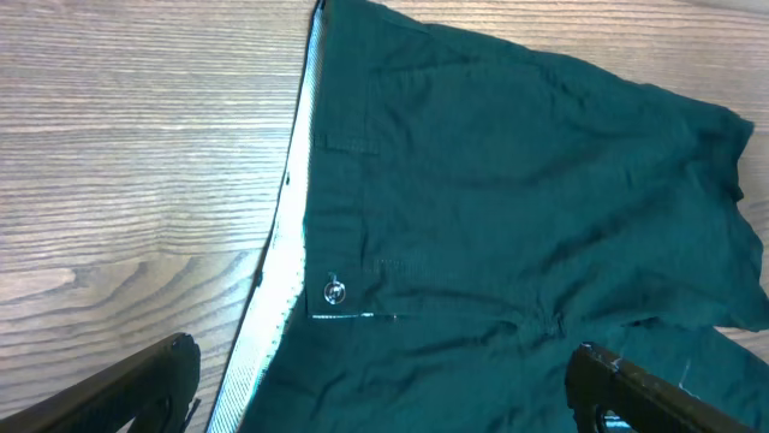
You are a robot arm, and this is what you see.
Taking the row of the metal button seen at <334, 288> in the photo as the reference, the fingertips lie below it.
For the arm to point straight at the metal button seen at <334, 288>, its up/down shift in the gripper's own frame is 0.099 metres down.
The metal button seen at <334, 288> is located 0.193 metres from the end effector's fingertips.
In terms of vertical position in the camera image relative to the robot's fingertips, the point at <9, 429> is further down.
